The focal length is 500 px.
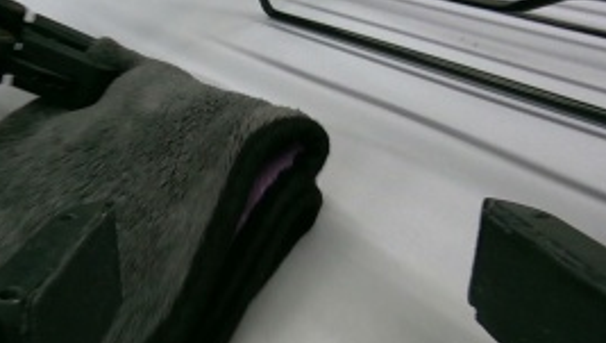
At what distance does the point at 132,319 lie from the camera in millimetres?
131

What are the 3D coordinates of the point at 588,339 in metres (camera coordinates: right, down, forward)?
(0.039, 0.023, 0.071)

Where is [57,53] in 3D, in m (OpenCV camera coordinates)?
(-0.099, -0.048, 0.191)

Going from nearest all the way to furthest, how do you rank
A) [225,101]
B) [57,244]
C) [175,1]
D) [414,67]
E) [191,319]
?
[57,244]
[191,319]
[225,101]
[414,67]
[175,1]

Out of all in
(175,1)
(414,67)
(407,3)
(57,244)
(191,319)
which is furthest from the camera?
(175,1)

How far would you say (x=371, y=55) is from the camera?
20.8 centimetres

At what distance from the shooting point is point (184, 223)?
14.1 cm

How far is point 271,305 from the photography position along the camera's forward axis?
0.488 ft

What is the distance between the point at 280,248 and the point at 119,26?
0.181 meters

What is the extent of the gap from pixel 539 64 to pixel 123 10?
215 millimetres

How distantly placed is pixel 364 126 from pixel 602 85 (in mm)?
78

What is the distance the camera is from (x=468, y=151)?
0.170m

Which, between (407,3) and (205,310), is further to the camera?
(407,3)

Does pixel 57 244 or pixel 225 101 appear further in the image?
pixel 225 101

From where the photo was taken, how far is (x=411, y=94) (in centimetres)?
19.1

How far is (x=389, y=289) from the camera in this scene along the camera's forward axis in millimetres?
145

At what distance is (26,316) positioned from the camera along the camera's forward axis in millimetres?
57

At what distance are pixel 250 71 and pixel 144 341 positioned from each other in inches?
5.16

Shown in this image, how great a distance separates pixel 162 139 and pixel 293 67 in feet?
0.239

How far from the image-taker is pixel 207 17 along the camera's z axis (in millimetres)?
254

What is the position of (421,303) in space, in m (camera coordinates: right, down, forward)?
(0.033, 0.037, 0.141)

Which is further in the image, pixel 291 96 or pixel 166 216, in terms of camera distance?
pixel 291 96

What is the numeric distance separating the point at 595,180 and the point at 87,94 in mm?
186
